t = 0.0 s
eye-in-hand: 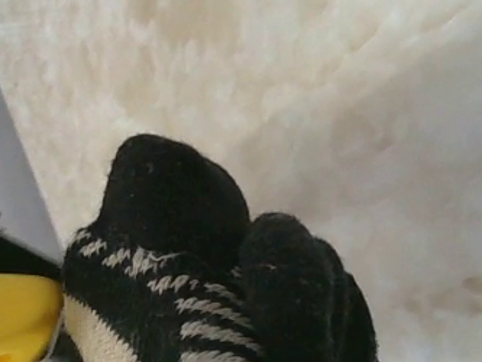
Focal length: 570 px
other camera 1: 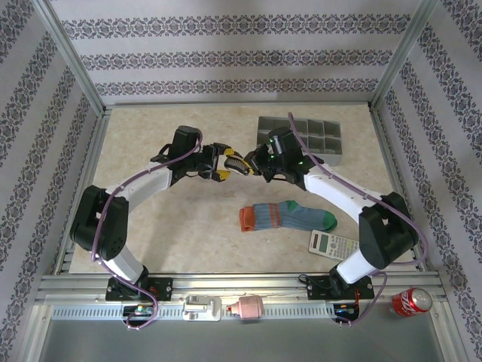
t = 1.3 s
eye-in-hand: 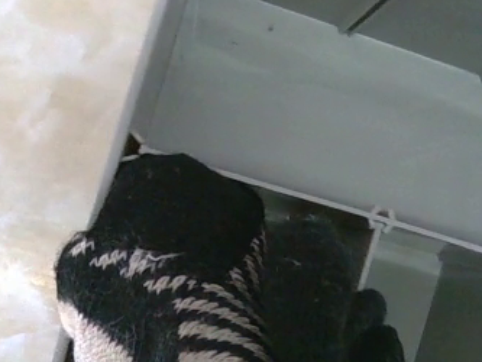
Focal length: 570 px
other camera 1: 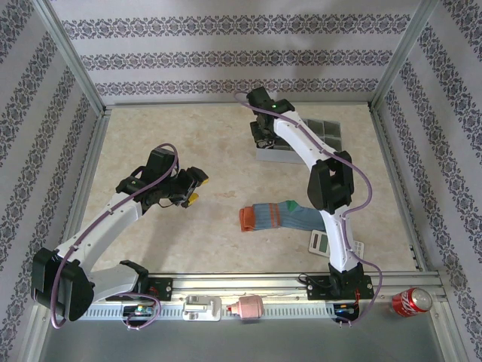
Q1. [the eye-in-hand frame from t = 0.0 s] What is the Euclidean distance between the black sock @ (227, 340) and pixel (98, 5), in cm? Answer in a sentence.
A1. Measured in 3D, the distance from the black sock @ (227, 340) to pixel (98, 5) is 38.7cm.

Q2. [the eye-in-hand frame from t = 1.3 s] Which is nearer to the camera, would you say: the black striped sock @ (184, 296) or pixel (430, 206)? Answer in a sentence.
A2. Checking the black striped sock @ (184, 296) against pixel (430, 206), the one with less depth is the black striped sock @ (184, 296).

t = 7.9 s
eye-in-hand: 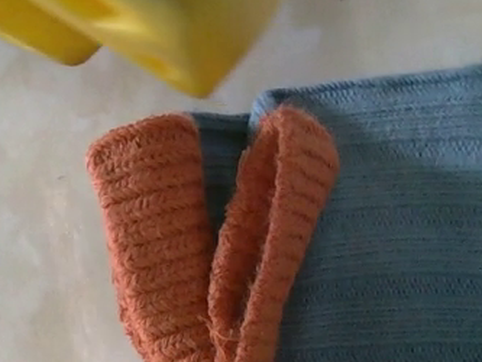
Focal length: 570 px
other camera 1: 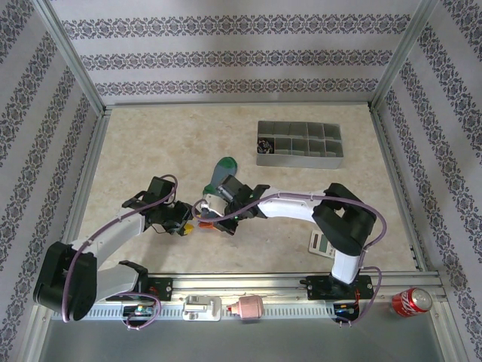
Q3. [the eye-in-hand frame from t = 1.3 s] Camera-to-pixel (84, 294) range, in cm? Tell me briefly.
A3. The range from the camera to pixel (84, 294) is 11.2cm.

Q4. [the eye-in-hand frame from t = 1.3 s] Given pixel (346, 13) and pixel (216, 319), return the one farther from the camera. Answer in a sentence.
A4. Between pixel (216, 319) and pixel (346, 13), the one that lies farther from the camera is pixel (346, 13).

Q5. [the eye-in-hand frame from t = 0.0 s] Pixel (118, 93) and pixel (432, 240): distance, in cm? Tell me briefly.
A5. distance from pixel (118, 93) to pixel (432, 240) is roughly 27.4cm

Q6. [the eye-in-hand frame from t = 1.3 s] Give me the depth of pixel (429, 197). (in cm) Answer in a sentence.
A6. From where the picture was taken, pixel (429, 197) is about 22.6cm away.

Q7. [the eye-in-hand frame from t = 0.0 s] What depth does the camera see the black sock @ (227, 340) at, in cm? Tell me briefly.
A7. The black sock @ (227, 340) is at a depth of 8.3cm.

